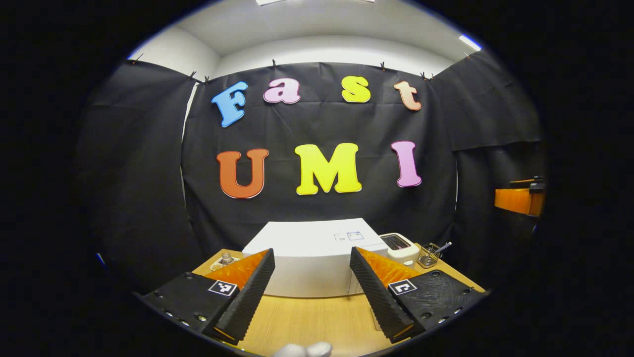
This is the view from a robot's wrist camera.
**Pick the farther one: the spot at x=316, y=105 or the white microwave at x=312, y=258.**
the spot at x=316, y=105

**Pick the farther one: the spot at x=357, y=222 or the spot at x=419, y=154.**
the spot at x=419, y=154

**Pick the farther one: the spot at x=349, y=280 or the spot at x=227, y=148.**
the spot at x=227, y=148

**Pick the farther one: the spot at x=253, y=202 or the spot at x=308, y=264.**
the spot at x=253, y=202

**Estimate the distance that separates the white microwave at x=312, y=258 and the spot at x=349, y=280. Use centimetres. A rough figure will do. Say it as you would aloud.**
fifteen centimetres

